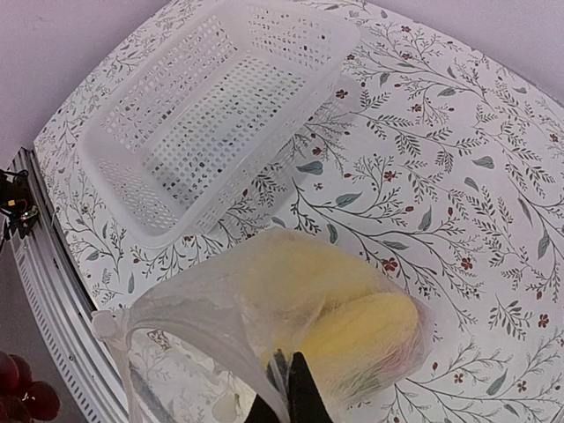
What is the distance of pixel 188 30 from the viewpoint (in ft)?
1.264

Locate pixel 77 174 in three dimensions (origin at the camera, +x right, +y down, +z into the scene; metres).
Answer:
(-0.394, -0.066, 0.481)

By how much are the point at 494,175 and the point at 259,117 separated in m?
0.328

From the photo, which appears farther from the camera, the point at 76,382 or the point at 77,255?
the point at 77,255

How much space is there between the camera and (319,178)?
363 mm

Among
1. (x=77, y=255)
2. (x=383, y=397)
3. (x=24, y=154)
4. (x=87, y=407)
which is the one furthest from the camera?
(x=24, y=154)

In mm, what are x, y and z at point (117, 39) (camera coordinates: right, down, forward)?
(-460, -473, 653)

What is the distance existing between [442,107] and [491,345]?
0.309m

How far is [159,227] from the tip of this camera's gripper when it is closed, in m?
0.255

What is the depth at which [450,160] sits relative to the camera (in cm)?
33.1

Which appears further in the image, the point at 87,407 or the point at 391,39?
the point at 391,39

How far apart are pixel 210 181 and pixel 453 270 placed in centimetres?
32.0

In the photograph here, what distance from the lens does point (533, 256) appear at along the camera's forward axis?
266mm

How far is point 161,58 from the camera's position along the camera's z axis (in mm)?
384

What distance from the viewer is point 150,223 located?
11.98 inches

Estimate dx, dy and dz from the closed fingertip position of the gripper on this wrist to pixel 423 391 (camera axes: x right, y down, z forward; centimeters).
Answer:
(14.6, 14.0, 16.0)

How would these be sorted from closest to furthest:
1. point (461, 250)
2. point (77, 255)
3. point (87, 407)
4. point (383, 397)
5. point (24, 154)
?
point (383, 397) < point (461, 250) < point (87, 407) < point (77, 255) < point (24, 154)

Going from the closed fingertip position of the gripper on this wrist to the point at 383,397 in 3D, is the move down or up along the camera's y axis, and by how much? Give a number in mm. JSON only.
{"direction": "down", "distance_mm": 145}

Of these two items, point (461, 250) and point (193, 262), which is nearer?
point (461, 250)

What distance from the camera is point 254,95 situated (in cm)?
43.1

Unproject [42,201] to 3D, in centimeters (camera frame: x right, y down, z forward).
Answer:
(-51.7, -1.8, 50.2)

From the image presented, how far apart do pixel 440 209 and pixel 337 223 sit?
12.2 cm

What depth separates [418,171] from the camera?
1.105 ft

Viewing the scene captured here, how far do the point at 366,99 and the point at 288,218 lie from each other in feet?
0.656

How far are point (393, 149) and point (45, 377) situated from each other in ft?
2.188

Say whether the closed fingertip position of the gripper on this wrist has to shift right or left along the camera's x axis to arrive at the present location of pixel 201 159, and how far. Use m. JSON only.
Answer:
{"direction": "left", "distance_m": 0.118}

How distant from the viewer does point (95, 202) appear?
1.451 ft
